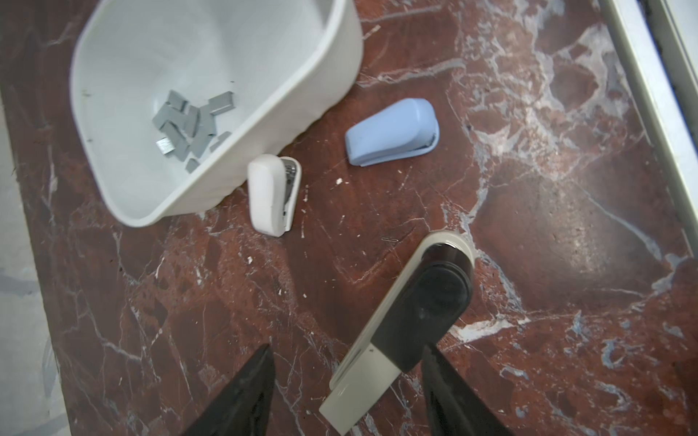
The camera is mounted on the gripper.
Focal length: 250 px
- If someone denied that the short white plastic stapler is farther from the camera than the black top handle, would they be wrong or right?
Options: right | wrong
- wrong
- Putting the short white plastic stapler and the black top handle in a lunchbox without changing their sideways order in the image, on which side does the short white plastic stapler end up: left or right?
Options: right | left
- left
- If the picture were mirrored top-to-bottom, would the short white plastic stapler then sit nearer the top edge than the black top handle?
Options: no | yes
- no
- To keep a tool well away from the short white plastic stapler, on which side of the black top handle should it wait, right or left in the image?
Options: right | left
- right
